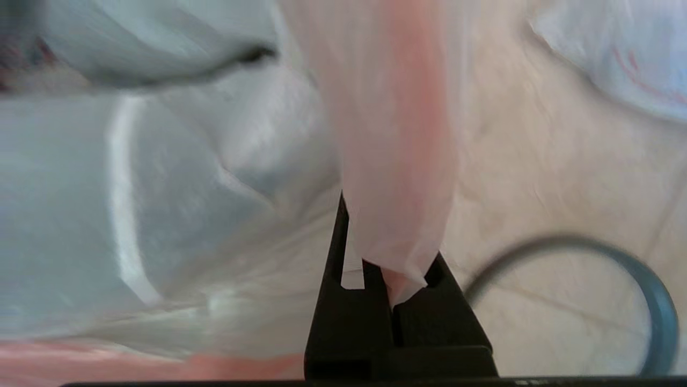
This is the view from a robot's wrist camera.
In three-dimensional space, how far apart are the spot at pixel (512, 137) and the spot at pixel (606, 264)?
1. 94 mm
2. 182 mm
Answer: 2
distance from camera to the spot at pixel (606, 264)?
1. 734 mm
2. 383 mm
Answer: 2
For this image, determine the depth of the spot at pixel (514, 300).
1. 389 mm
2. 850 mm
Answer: 1
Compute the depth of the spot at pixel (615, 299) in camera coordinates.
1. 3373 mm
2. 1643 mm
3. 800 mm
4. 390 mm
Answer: 4
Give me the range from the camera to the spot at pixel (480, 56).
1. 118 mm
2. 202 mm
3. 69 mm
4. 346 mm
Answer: 4
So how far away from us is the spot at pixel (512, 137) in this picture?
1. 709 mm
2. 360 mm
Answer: 2
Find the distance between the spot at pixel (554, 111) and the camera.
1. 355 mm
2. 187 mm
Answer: 1
